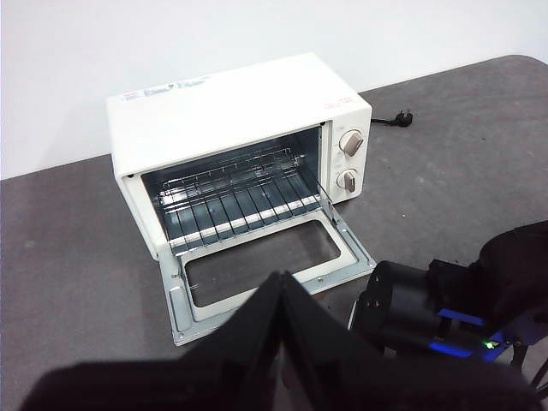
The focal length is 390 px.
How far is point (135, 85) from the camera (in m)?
0.783
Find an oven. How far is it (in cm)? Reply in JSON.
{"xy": [232, 103], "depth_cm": 57.6}
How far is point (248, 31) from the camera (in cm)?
78.6
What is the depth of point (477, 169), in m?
0.746
